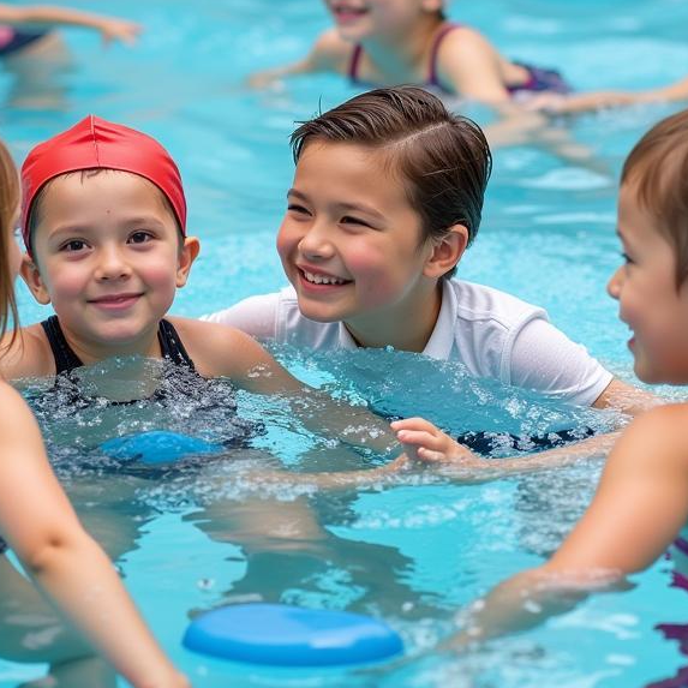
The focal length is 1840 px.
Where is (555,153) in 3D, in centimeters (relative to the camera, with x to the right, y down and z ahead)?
(72, -65, 624)

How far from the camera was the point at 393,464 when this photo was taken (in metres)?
3.59

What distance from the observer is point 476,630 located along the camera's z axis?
2.76 meters

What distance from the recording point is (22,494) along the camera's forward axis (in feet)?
8.74

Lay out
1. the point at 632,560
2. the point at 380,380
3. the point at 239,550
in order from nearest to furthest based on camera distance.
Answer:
the point at 632,560, the point at 239,550, the point at 380,380

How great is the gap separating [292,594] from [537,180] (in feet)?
10.1

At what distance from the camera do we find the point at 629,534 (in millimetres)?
2620

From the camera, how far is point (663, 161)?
2.74 m

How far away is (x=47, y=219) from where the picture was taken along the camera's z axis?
364cm

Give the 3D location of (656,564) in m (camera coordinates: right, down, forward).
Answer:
(0.50, 0.36, 2.97)

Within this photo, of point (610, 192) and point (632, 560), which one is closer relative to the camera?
point (632, 560)

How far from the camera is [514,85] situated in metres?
6.39

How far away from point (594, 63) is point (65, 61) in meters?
2.15

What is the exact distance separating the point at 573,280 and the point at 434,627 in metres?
2.37

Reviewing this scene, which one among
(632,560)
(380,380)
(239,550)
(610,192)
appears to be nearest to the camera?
(632,560)

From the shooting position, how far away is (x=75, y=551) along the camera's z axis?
2602mm

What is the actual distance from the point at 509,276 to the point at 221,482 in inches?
73.5

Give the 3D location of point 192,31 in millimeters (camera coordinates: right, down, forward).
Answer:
(-644, -1329, 7817)

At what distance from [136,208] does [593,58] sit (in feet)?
14.1

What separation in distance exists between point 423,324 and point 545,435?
0.36m

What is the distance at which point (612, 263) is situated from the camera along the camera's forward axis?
208 inches

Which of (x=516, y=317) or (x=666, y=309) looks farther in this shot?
(x=516, y=317)

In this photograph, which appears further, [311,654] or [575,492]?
[575,492]
